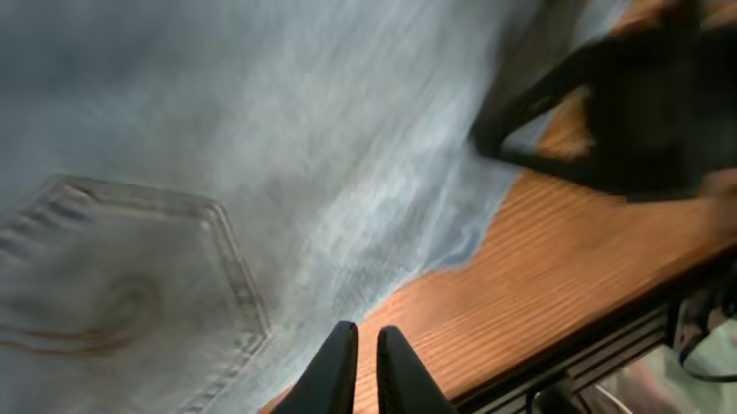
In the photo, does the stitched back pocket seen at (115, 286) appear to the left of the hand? yes
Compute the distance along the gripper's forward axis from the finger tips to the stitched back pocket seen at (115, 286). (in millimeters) Still 83 millimeters.
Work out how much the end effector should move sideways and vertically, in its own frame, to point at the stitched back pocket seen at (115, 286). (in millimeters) It's 130 millimeters left and 48 millimeters down.
